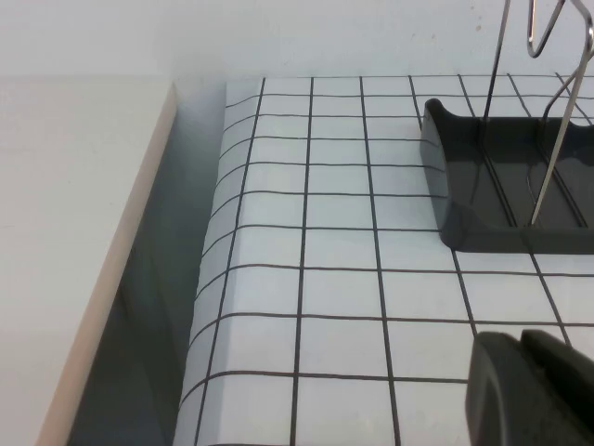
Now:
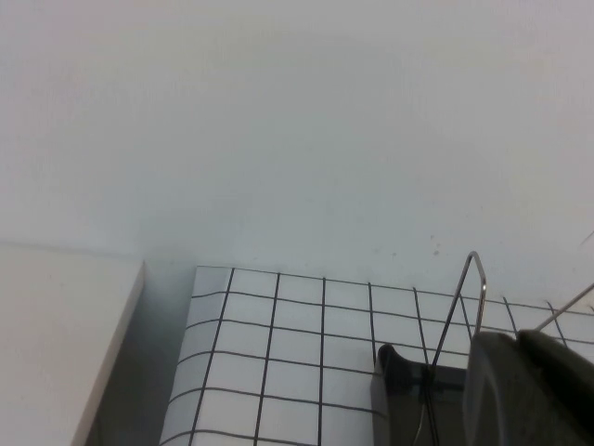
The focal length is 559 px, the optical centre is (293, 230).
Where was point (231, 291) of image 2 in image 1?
[265, 94]
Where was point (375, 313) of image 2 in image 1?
[418, 96]
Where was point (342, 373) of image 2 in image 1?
[389, 142]
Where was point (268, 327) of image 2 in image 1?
[307, 116]
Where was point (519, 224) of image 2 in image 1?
out of view
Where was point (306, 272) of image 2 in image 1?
[341, 70]
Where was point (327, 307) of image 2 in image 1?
[366, 96]
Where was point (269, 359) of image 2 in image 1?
[311, 138]
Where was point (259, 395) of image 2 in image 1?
[305, 164]
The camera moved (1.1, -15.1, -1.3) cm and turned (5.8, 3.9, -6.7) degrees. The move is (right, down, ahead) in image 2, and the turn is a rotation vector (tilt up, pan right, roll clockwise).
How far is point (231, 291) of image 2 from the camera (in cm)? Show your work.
In image 1: (265, 94)
Lens distortion: small
Corrected for the turn = (265, 94) rotated by (-5.8, -3.9, 6.7) degrees = (240, 148)
Shift in y = 148 − 291 = -143 px
Pixels from centre = 148 − 230 = -82 px
Depth = (focal length × move down − pixels from centre × move ahead) / shift = (559 × (-15.1) − (-82) × (-1.3)) / (-143) = (-8440.9 − 106.6) / (-143) = -8547.5 / (-143) = 59.8 cm
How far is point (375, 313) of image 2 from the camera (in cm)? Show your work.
In image 1: (418, 96)
Lens distortion: small
Corrected for the turn = (418, 96) rotated by (-5.8, -3.9, 6.7) degrees = (388, 169)
Shift in y = 169 − 313 = -144 px
Pixels from centre = 169 − 230 = -61 px
Depth = (focal length × move down − pixels from centre × move ahead) / shift = (559 × (-15.1) − (-61) × (-1.3)) / (-144) = (-8440.9 − 79.3) / (-144) = -8520.2 / (-144) = 59.2 cm
